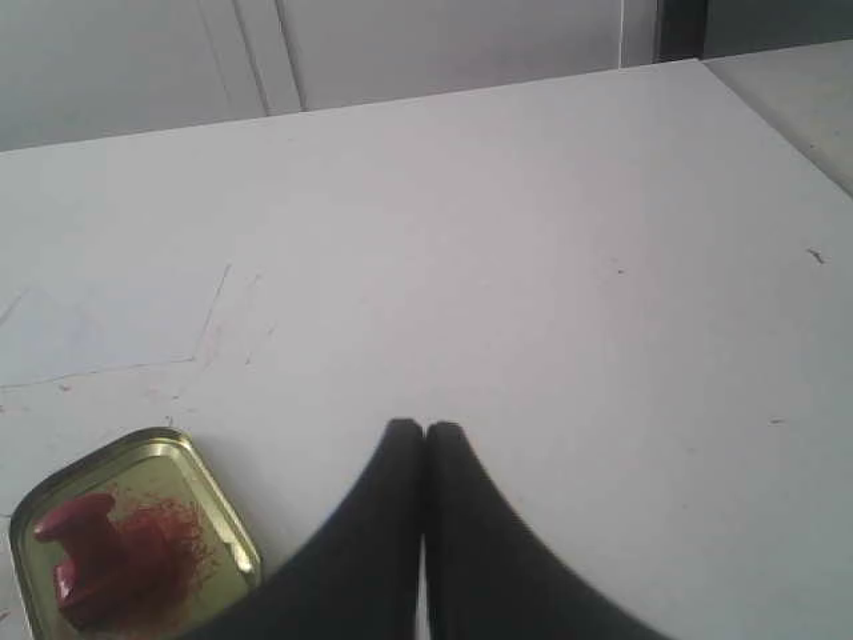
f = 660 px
**Quick one, camera's view: which side of the lid @ [213, 500] is farther from the gripper, left or right?
A) right
B) left**
B

**Tallying items from right to left across the image, does the stamp @ [84, 562] get tallied before the lid @ [213, 500]?
A) no
B) yes**
A

**Would tapping the stamp @ [84, 562] from the left move it closer to the middle of the image?
A) no
B) yes**
B

